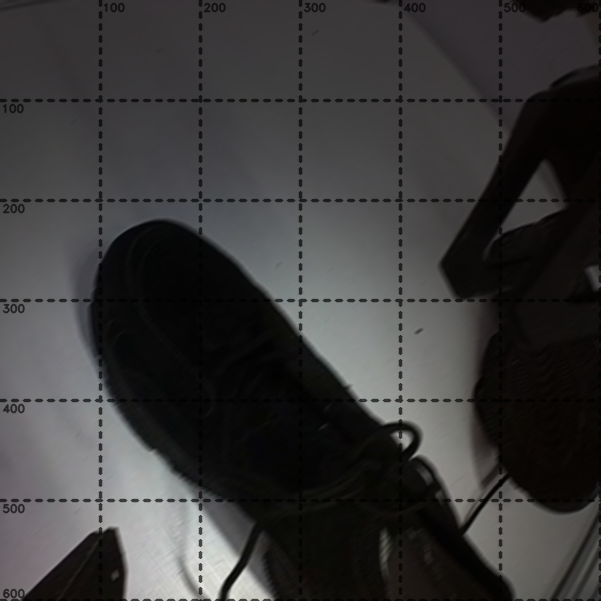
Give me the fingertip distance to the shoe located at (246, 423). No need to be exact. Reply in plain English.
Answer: Straight-line range from the fingertips to the shoe located at (246, 423): 0.10 m.
